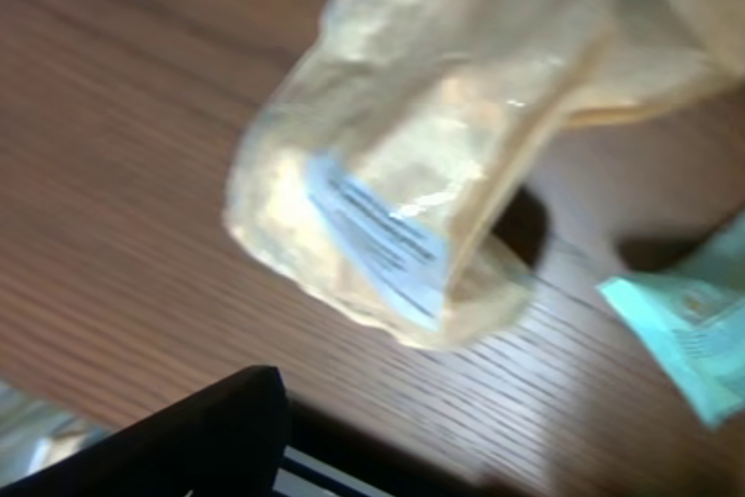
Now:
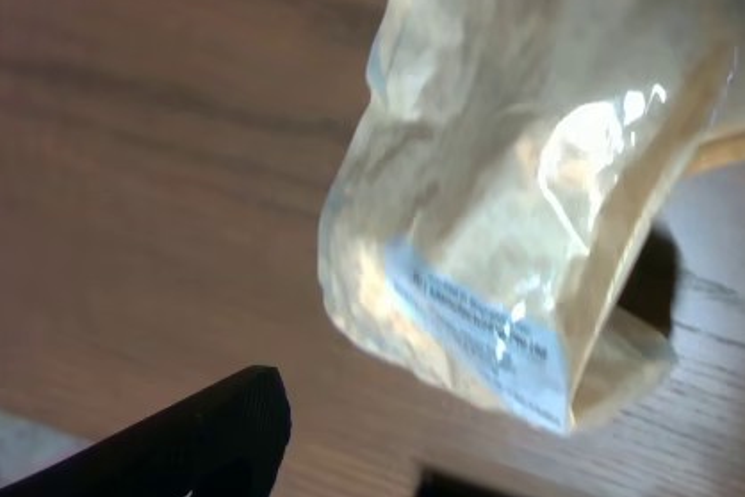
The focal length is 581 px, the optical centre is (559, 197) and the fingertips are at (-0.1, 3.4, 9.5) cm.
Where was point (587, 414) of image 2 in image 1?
[459, 307]
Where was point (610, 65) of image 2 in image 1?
[528, 34]
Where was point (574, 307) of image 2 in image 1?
[463, 220]
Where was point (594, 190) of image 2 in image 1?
[498, 126]
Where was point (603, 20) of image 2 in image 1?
[530, 2]
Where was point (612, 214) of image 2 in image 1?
[506, 146]
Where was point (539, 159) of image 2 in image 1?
[461, 96]
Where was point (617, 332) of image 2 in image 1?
[491, 252]
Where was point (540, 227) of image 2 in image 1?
[450, 150]
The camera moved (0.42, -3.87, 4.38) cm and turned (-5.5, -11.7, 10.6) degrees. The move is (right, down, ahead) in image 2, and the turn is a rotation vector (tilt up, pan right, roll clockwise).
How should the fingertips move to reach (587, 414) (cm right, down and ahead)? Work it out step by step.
Same point in image 1: (459, 307)
Lens distortion: small
Corrected for the turn = (459, 307) rotated by (5.5, 11.7, -10.6) degrees = (595, 255)
Shift in y = 255 - 414 = -159 px
Pixels from centre = 255 - 197 = 58 px
Depth = (focal length × move down - pixels from centre × move ahead) / shift = (581 × (-3.87) - 58 × 4.38) / (-159) = (-2248.47 - 254.04) / (-159) = -2502.51 / (-159) = 15.7 cm
Right of the camera = (x - centre x) × depth / focal length = (587 - 559) × 15.7 / 581 = 0.8 cm
Down from the camera = (y - centre y) × depth / focal length = (414 - 197) × 15.7 / 581 = 5.9 cm
From the fingertips = (right, down, depth) - fingertips = (0.8, 5.9, 15.7) - (-0.1, 3.4, 9.5) = (0.9, 2.5, 6.2) cm
Is that point where the fingertips would close? no
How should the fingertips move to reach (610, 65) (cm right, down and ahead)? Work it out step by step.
Same point in image 1: (528, 34)
Lens distortion: small
Corrected for the turn = (528, 34) rotated by (5.5, 11.7, -10.6) degrees = (612, -31)
Shift in y = -31 - 65 = -96 px
Pixels from centre = -31 - 197 = -228 px
Depth = (focal length × move down - pixels from centre × move ahead) / shift = (581 × (-3.87) - (-228) × 4.38) / (-96) = (-2248.47 - (-998.64)) / (-96) = -1249.83 / (-96) = 13.0 cm
Right of the camera = (x - centre x) × depth / focal length = (610 - 559) × 13.0 / 581 = 1.1 cm
Down from the camera = (y - centre y) × depth / focal length = (65 - 197) × 13.0 / 581 = -3.0 cm
From the fingertips = (right, down, depth) - fingertips = (1.1, -3.0, 13.0) - (-0.1, 3.4, 9.5) = (1.2, -6.4, 3.5) cm
Is that point where the fingertips would close? no
